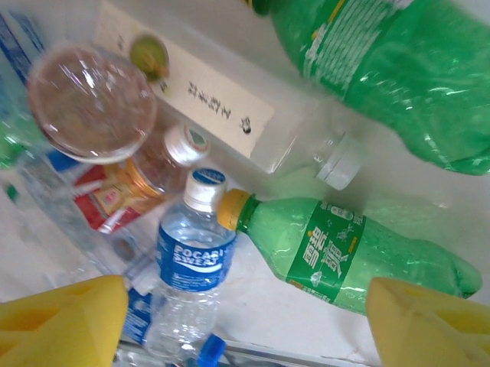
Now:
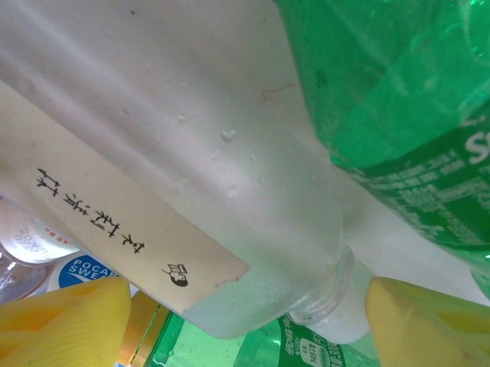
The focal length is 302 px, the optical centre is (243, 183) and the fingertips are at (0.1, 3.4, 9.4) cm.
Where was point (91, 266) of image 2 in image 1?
[216, 174]
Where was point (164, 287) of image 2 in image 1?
[240, 138]
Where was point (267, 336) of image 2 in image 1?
[309, 201]
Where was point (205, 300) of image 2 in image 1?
[259, 139]
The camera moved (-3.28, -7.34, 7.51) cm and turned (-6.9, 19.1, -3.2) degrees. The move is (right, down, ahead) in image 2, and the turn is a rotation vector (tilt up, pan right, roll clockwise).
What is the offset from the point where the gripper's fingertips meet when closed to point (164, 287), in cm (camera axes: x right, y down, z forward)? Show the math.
Same point in image 1: (240, 138)
Lens distortion: small
With the camera's turn undone = (240, 138) rotated by (6.9, -19.1, 3.2) degrees = (137, 93)
Shift in y = 93 − 287 = -194 px
Pixels from centre = 93 − 183 = -90 px
Depth = (focal length × move down − pixels from centre × move ahead) ÷ shift = (302 × (-7.34) − (-90) × 7.51) ÷ (-194) = (-2216.68 − (-675.9)) ÷ (-194) = -1540.78 ÷ (-194) = 7.9 cm
Right of the camera = (x − centre x) × depth ÷ focal length = (164 − 243) × 7.9 ÷ 302 = -2.1 cm
Down from the camera = (y − centre y) × depth ÷ focal length = (287 − 183) × 7.9 ÷ 302 = 2.7 cm
Offset = (right, down, depth) − fingertips = (-2.1, 2.7, 7.9) − (0.1, 3.4, 9.4) = (-2.2, -0.7, -1.5) cm
Between the fingers? maybe
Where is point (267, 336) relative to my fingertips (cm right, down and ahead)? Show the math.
Same point in image 1: (309, 201)
Lens distortion: small
With the camera's turn undone = (309, 201) rotated by (6.9, -19.1, 3.2) degrees = (207, 165)
Shift in y = 165 − 336 = -171 px
Pixels from centre = 165 − 183 = -18 px
Depth = (focal length × move down − pixels from centre × move ahead) ÷ shift = (302 × (-7.34) − (-18) × 7.51) ÷ (-171) = (-2216.68 − (-135.18)) ÷ (-171) = -2081.5 ÷ (-171) = 12.2 cm
Right of the camera = (x − centre x) × depth ÷ focal length = (267 − 243) × 12.2 ÷ 302 = 1.0 cm
Down from the camera = (y − centre y) × depth ÷ focal length = (336 − 183) × 12.2 ÷ 302 = 6.2 cm
Offset = (right, down, depth) − fingertips = (1.0, 6.2, 12.2) − (0.1, 3.4, 9.4) = (0.9, 2.8, 2.8) cm
Between the fingers? no
